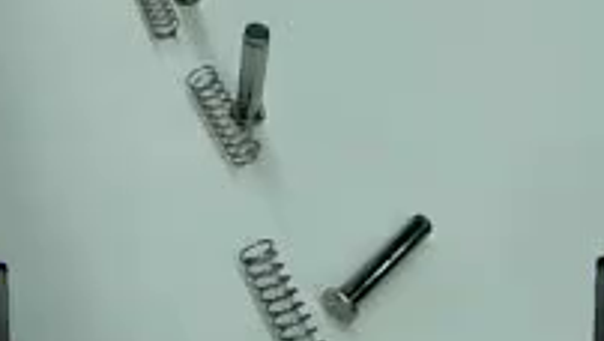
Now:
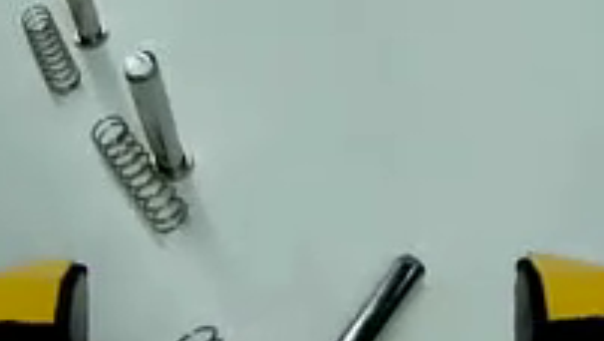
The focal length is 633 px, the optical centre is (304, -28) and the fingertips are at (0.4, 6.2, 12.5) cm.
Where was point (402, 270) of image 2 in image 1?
[415, 225]
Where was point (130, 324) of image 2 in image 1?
[203, 230]
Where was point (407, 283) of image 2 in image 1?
[418, 236]
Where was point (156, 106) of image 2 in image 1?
[256, 68]
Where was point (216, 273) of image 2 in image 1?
[276, 201]
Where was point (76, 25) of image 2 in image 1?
out of view
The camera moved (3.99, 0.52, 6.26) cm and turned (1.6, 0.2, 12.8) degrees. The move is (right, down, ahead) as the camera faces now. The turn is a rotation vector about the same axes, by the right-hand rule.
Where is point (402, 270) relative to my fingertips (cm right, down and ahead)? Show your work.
Match in image 1: (415, 225)
Lens distortion: too large to triangulate
Depth by eye ≈ 18.5 cm
Right of the camera ≈ 3.1 cm
Down from the camera ≈ 9.5 cm
From the fingertips = (right, down, depth) - fingertips = (3.1, 9.5, 18.5) - (0.4, 6.2, 12.5) = (2.7, 3.3, 6.0) cm
Between the fingers? no
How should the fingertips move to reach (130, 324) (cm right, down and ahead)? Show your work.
Match in image 1: (203, 230)
Lens distortion: too large to triangulate
Depth by eye ≈ 17.9 cm
Right of the camera ≈ -5.7 cm
Down from the camera ≈ 11.5 cm
From the fingertips = (right, down, depth) - fingertips = (-5.7, 11.5, 17.9) - (0.4, 6.2, 12.5) = (-6.1, 5.3, 5.4) cm
Between the fingers? no
